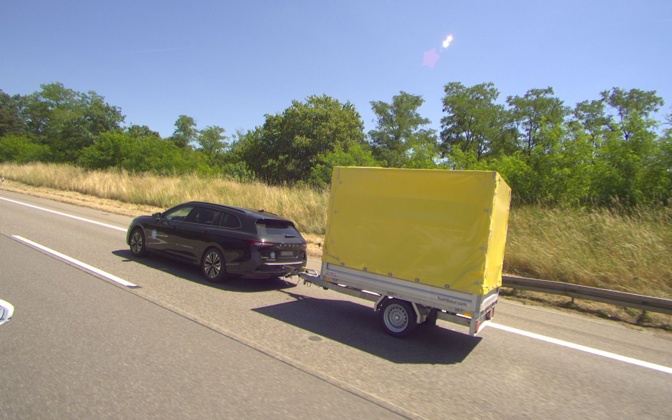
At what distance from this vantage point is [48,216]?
1457 cm

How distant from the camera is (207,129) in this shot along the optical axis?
3918 cm

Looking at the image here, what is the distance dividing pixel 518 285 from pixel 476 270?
1.51 ft

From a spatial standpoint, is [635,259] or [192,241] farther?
[635,259]

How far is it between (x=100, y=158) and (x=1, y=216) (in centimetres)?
2700

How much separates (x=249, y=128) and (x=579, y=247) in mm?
26728

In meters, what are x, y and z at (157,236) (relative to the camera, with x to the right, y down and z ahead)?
(-3.96, 0.35, 7.59)

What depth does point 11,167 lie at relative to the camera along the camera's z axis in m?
44.6

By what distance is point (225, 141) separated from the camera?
40994 mm

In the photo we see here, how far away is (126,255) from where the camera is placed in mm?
8055

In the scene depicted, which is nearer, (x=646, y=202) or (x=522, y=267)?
(x=522, y=267)

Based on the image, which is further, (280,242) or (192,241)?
(192,241)

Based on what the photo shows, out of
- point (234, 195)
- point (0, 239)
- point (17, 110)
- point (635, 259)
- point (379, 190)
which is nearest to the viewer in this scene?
point (379, 190)

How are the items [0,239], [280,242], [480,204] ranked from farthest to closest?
[0,239], [280,242], [480,204]

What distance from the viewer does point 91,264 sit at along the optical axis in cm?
668

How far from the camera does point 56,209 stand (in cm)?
1907

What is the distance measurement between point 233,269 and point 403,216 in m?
3.33

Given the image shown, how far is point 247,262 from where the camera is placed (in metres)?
6.02

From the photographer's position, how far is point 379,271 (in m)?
4.80

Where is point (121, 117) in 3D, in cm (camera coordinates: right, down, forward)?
(-3125, -1422, 4989)

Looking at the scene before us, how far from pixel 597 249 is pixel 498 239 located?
30.2 feet

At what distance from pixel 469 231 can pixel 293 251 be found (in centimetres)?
281

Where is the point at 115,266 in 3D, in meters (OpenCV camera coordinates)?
(-4.29, 0.88, 6.67)
